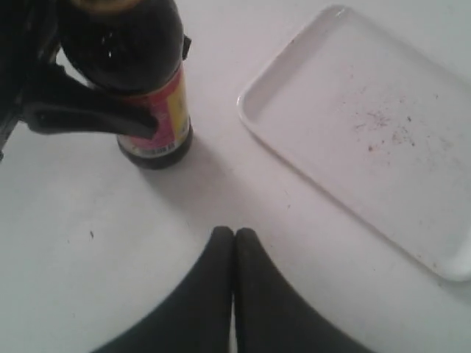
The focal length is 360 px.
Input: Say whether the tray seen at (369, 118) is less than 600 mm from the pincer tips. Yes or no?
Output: yes
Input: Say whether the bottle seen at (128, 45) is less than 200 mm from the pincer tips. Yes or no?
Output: yes
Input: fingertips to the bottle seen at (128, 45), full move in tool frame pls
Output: left by 51 mm, up by 62 mm, forward by 89 mm
